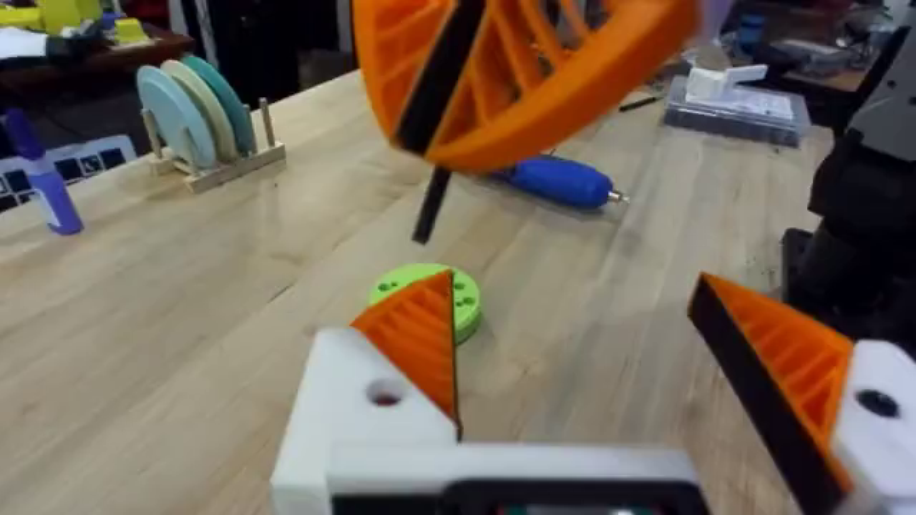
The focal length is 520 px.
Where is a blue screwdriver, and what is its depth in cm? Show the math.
Position in the image: (564, 180)
Endpoints: (556, 202), (570, 160)
Apparent size = √((570 - 556)² + (202 - 160)²) = 44 px
Real size ≈ 4.7 cm
Distance from the camera = focal length · real size / apparent size = 520 · 4.7 / 44 = 55.5 cm
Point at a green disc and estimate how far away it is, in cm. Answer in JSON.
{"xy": [468, 305], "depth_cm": 41.1}
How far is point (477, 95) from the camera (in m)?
0.104
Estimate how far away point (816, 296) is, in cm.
43.7
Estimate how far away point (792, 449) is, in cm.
15.0
